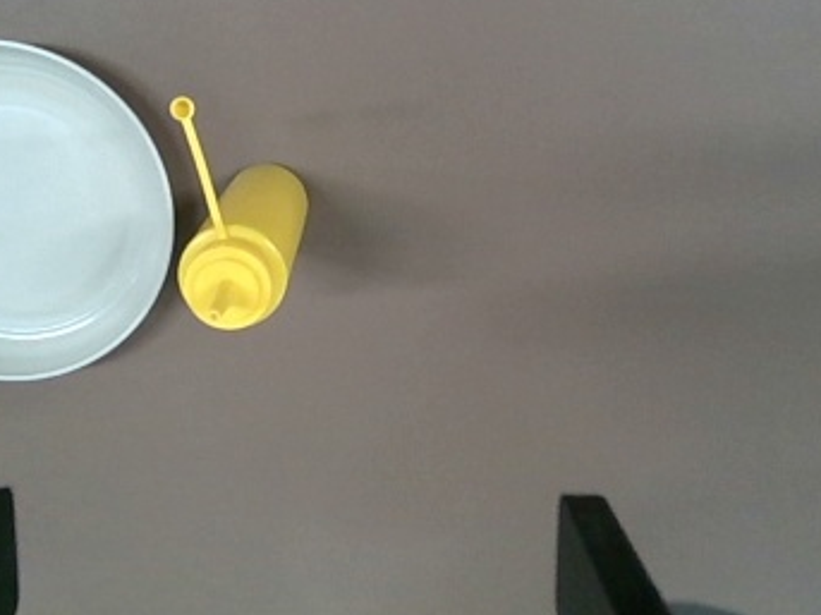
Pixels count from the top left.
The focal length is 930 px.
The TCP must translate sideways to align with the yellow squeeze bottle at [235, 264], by 1.5 in to the left.
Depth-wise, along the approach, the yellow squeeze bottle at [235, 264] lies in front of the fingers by 9.1 in.
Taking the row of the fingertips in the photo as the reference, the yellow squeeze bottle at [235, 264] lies above it.
